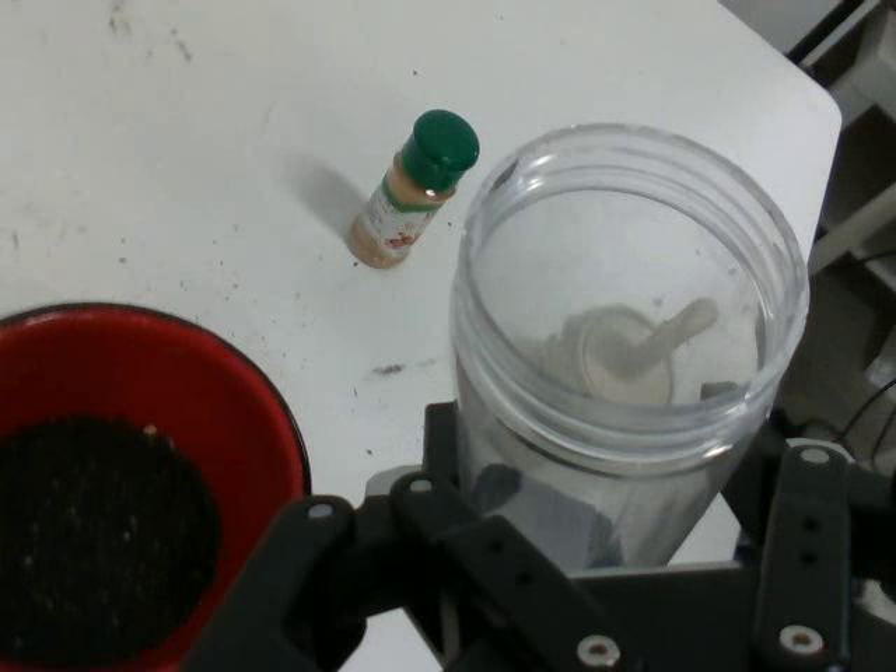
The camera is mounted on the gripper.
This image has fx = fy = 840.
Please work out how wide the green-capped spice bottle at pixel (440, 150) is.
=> approximately 0.032 metres
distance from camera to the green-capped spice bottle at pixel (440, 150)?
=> approximately 0.416 metres
